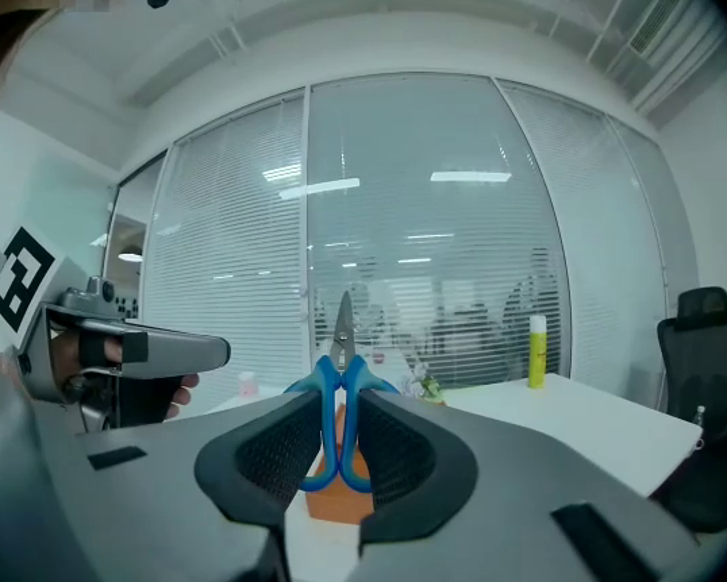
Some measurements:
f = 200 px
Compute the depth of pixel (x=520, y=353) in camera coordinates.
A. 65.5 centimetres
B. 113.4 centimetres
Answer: A
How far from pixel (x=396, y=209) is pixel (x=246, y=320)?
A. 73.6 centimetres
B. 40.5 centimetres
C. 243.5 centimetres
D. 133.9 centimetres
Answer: A
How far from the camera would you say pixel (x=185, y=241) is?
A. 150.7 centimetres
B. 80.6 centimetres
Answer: B
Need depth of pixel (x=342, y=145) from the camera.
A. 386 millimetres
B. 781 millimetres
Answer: B
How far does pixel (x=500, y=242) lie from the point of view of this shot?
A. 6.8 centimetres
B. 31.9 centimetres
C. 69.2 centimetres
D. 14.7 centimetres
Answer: C
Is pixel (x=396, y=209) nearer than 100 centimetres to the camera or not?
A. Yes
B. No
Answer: A
